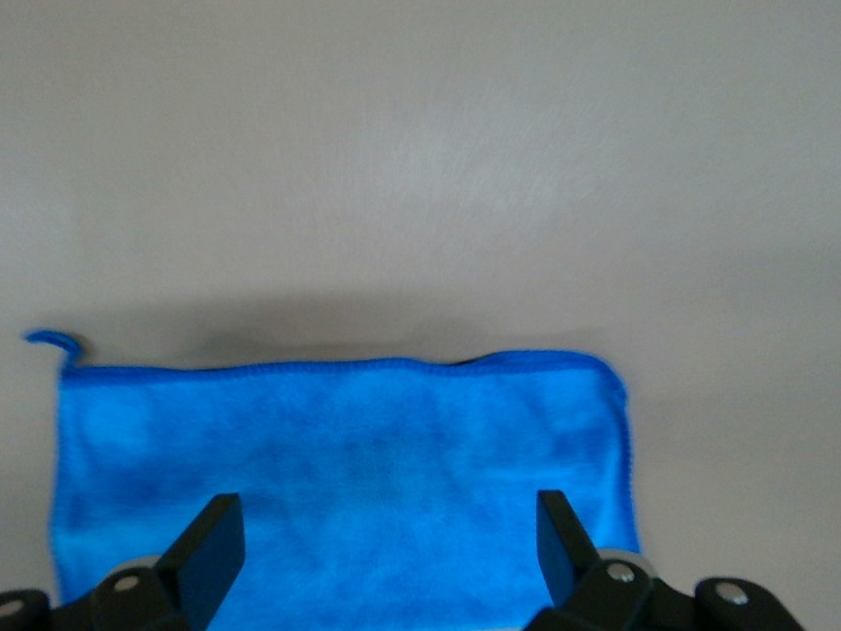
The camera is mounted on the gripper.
The Euclidean distance from the gripper fingertips to the towel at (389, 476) is 9 cm.
